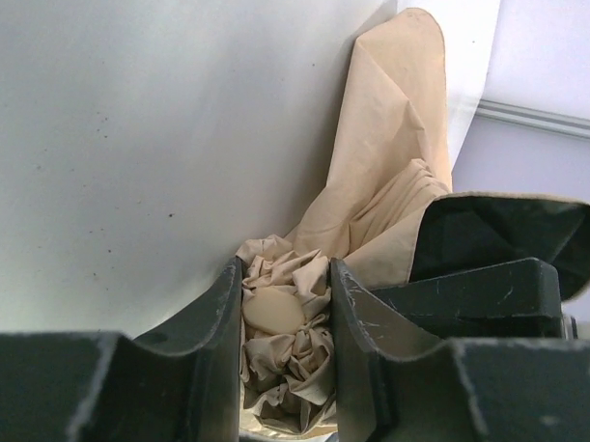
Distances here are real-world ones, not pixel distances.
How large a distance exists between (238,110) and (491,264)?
0.11 m

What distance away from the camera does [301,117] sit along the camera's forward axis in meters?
0.17

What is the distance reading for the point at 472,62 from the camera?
0.52 metres

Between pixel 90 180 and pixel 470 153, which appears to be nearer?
pixel 90 180

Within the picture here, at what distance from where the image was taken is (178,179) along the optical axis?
0.12 metres

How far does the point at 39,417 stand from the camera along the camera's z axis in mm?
30

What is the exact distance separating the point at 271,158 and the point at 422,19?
0.448ft

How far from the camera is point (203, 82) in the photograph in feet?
0.37

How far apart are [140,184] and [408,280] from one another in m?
0.11

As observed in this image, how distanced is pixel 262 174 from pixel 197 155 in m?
0.04

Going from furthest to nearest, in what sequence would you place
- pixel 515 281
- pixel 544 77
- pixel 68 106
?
pixel 544 77
pixel 515 281
pixel 68 106

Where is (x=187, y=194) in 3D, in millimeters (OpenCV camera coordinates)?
(-35, -9, 123)

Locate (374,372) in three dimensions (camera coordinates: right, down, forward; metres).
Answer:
(0.013, 0.026, 0.063)

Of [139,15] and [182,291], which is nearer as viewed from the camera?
[139,15]

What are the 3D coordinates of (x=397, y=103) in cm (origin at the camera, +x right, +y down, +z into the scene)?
(5.1, -5.8, 18.5)

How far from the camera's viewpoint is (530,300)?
0.432 feet

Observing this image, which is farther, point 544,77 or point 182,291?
point 544,77

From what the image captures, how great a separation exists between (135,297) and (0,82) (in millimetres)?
70

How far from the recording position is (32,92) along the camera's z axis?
74 millimetres

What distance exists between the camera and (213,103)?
0.12m

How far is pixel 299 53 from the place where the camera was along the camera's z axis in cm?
15.0

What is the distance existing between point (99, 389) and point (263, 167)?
0.422 ft

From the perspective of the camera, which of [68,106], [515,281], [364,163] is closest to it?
[68,106]
